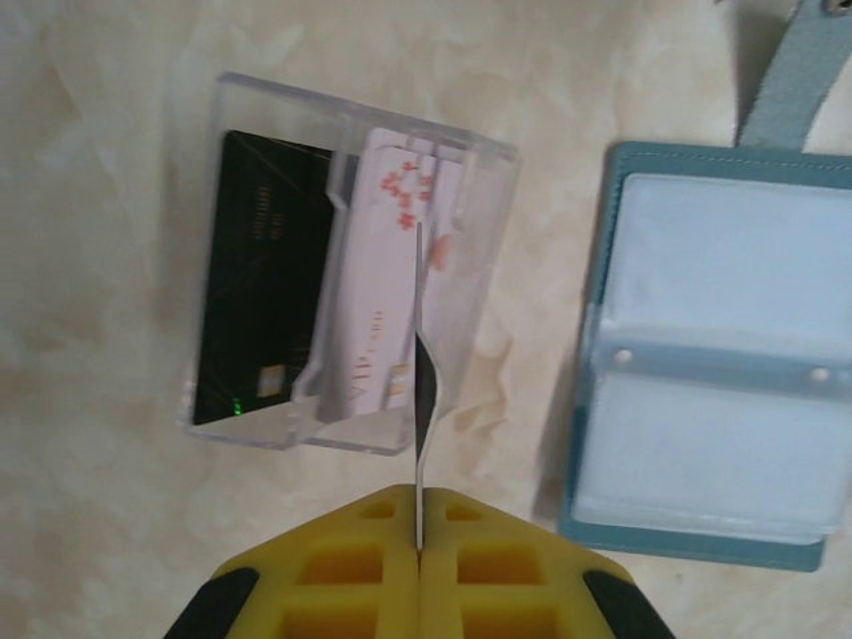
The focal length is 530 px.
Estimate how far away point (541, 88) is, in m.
0.179
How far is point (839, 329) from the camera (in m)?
0.184
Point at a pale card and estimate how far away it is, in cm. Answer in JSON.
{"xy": [374, 294], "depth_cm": 16.1}
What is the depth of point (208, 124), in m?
0.192
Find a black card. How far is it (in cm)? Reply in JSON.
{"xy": [260, 266], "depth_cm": 15.2}
